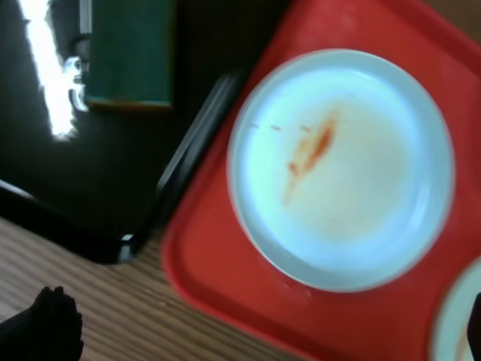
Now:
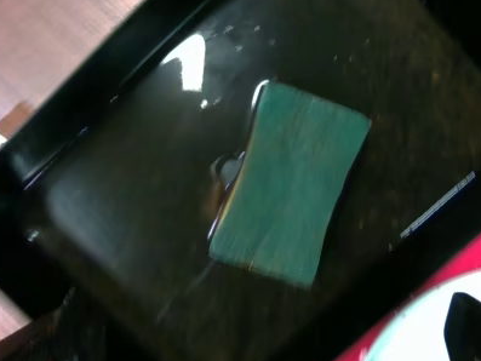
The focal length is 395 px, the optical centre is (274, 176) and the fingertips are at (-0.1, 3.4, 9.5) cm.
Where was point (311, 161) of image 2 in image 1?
[137, 10]
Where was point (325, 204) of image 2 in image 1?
[158, 38]
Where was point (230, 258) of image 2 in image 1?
[101, 98]
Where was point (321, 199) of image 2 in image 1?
[152, 32]
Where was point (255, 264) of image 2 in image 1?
[120, 100]
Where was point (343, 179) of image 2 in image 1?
[166, 17]
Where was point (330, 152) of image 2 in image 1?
out of view
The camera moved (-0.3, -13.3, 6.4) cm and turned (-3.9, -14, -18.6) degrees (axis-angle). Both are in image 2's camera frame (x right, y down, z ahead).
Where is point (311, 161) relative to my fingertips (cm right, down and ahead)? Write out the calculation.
Match in image 1: (137, 10)
Lens distortion: small
Corrected for the turn = (137, 10) rotated by (3.9, 14, 18.6) degrees = (297, -35)
Disparity in y = -35 − 161 = -196 px
Pixels from centre = -35 − 176 = -211 px
Depth = (focal length × move down − pixels from centre × move ahead) ÷ disparity = (395 × (-13.3) − (-211) × 6.4) ÷ (-196) = (-5253.5 − (-1350.4)) ÷ (-196) = -3903.1 ÷ (-196) = 19.9 cm
Right of the camera = (x − centre x) × depth ÷ focal length = (311 − 274) × 19.9 ÷ 395 = 1.9 cm
Down from the camera = (y − centre y) × depth ÷ focal length = (161 − 176) × 19.9 ÷ 395 = -0.8 cm
Offset = (right, down, depth) − fingertips = (1.9, -0.8, 19.9) − (-0.1, 3.4, 9.5) = (2.0, -4.2, 10.4) cm
Is that point where the fingertips would close? no
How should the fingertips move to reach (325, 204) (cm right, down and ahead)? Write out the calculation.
Match in image 1: (158, 38)
Lens distortion: small
Corrected for the turn = (158, 38) rotated by (3.9, 14, 18.6) degrees = (308, -3)
Disparity in y = -3 − 204 = -207 px
Pixels from centre = -3 − 176 = -179 px
Depth = (focal length × move down − pixels from centre × move ahead) ÷ disparity = (395 × (-13.3) − (-179) × 6.4) ÷ (-207) = (-5253.5 − (-1145.6)) ÷ (-207) = -4107.9 ÷ (-207) = 19.8 cm
Right of the camera = (x − centre x) × depth ÷ focal length = (325 − 274) × 19.8 ÷ 395 = 2.6 cm
Down from the camera = (y − centre y) × depth ÷ focal length = (204 − 176) × 19.8 ÷ 395 = 1.4 cm
Offset = (right, down, depth) − fingertips = (2.6, 1.4, 19.8) − (-0.1, 3.4, 9.5) = (2.7, -2.0, 10.3) cm
Is that point where the fingertips would close? no
